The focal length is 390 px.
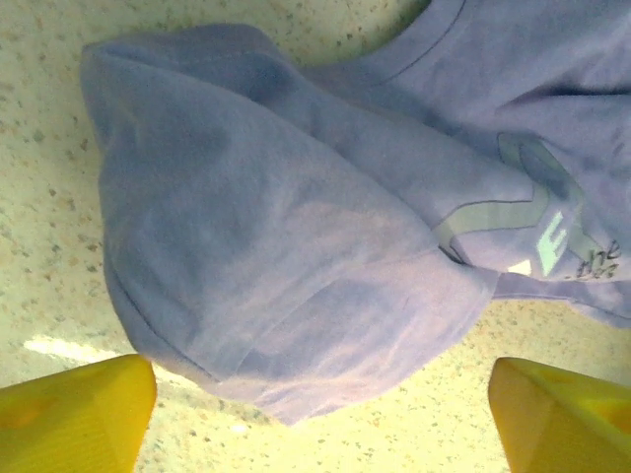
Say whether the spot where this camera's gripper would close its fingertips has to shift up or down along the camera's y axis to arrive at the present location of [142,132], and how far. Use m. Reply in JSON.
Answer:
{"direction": "up", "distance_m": 0.063}

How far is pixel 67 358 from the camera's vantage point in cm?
14.7

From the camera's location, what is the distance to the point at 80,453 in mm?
67

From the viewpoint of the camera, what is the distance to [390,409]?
23.7cm

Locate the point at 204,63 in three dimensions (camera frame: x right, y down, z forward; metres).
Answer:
(-0.038, -0.059, 0.130)

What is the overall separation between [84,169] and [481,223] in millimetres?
166

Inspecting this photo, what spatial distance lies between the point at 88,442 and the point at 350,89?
0.530ft

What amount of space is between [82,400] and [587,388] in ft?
0.307

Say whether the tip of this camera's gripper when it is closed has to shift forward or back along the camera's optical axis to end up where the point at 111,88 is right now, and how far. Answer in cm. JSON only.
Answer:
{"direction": "forward", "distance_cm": 2.2}

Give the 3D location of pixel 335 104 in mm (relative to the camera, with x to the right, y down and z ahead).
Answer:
(8, -52, 151)

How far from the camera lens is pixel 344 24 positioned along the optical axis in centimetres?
17.5

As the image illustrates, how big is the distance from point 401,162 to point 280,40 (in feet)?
0.240

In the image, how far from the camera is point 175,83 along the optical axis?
0.108m

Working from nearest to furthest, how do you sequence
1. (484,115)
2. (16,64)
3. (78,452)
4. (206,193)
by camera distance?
(78,452), (206,193), (16,64), (484,115)

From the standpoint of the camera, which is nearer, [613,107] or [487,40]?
[487,40]

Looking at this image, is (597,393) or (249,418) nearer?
(597,393)

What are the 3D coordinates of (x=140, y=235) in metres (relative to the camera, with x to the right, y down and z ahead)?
(-0.045, 0.000, 0.098)

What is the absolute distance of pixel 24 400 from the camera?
70 mm

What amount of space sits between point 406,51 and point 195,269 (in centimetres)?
14.9

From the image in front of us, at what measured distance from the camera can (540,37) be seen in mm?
196

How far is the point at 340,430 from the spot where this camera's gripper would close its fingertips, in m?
0.150

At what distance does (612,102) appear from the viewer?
0.768 feet

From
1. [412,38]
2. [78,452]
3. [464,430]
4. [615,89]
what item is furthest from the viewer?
[464,430]

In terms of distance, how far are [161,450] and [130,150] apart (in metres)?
0.139

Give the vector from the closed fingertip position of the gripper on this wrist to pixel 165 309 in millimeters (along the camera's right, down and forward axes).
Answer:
(-41, -15, 7)

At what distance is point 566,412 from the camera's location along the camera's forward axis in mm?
65
